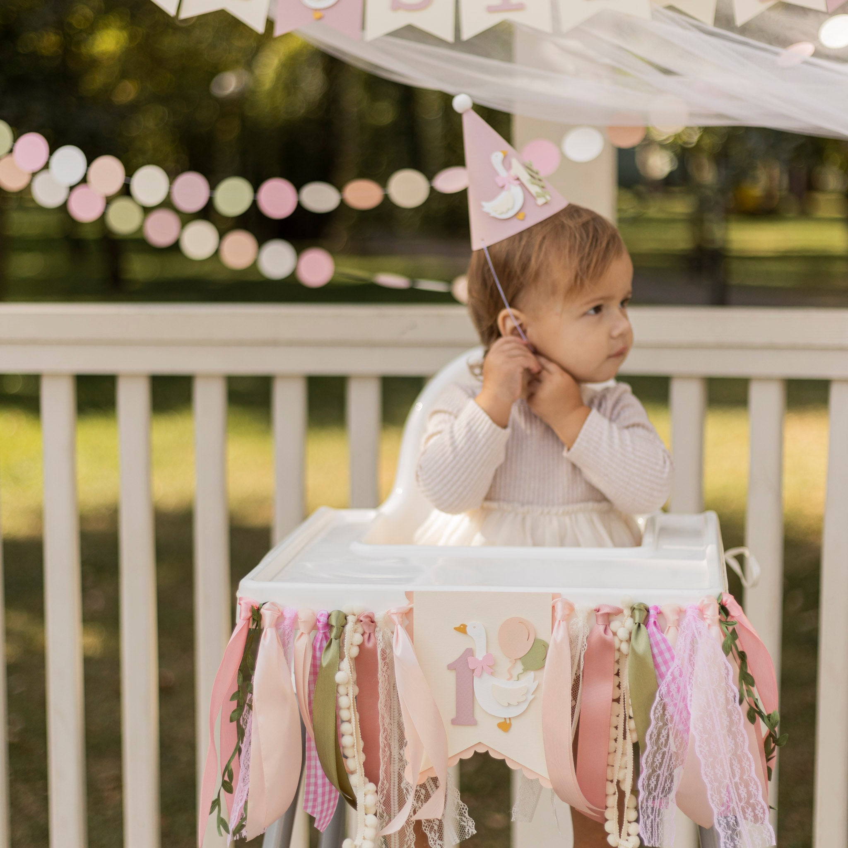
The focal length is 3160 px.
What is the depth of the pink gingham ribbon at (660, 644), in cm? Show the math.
Endpoints: (650, 606), (663, 679)
Physical size ≈ 7.3 cm
Size in pixels = √((663 - 650)² + (679 - 606)²) = 74 px
Depth = focal length × physical size / size in pixels = 3160 × 7.3 / 74 = 311.7 cm
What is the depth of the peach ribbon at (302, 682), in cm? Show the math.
Endpoints: (310, 609), (307, 734)
Physical size ≈ 12.6 cm
Size in pixels = √((310 - 307)² + (734 - 609)²) = 125 px
Depth = focal length × physical size / size in pixels = 3160 × 12.6 / 125 = 318.5 cm
